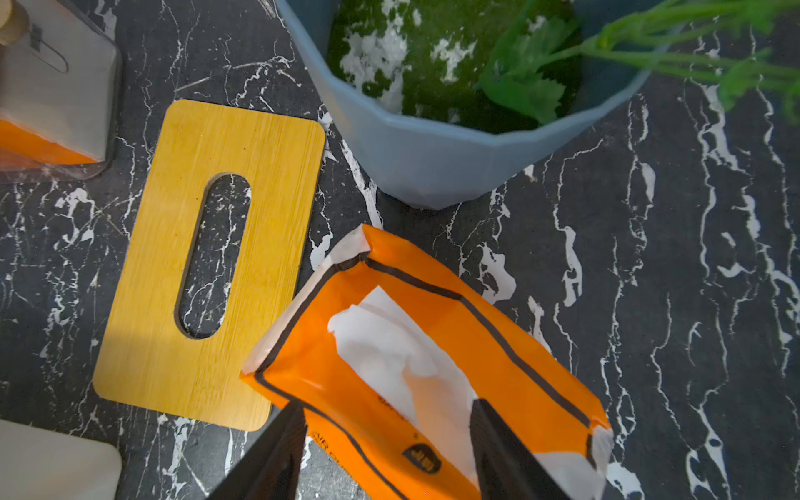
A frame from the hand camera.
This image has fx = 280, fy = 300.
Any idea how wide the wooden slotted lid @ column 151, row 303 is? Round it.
Approximately 13 centimeters
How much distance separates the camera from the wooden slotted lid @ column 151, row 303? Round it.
Approximately 20 centimeters
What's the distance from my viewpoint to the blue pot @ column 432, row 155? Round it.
Approximately 9 centimeters
